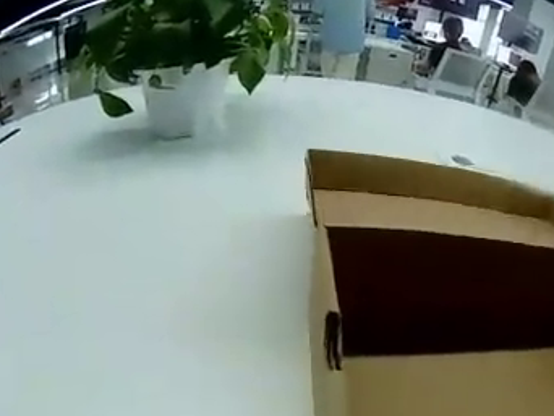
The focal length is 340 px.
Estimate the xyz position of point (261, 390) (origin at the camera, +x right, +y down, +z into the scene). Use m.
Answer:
(-0.013, 0.114, 0.194)

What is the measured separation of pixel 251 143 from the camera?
529mm

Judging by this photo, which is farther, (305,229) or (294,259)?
(305,229)

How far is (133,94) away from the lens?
0.891m

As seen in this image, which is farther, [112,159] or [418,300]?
[112,159]

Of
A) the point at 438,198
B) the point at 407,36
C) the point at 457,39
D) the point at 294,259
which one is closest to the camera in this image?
the point at 294,259

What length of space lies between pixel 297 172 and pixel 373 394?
1.026 ft

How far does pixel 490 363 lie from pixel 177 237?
11.74 inches

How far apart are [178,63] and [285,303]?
382 mm

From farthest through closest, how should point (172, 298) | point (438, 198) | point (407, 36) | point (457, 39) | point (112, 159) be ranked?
point (407, 36), point (457, 39), point (112, 159), point (438, 198), point (172, 298)

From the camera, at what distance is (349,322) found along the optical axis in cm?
20.0

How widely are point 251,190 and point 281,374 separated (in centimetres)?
23.9

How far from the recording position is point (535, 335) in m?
0.196

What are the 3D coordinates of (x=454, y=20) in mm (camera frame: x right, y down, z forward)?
(1290, -1674, 2259)

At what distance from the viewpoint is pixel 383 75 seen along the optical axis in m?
2.822

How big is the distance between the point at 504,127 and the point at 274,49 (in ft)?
2.277

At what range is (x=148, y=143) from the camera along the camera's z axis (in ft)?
1.809

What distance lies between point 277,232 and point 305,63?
297.4cm

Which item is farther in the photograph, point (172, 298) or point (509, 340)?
point (172, 298)

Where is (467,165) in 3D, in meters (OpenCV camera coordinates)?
(0.312, -0.087, 0.514)

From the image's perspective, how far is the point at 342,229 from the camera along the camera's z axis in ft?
0.581

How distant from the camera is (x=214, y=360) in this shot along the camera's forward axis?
214 millimetres

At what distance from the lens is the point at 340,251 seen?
0.599 feet
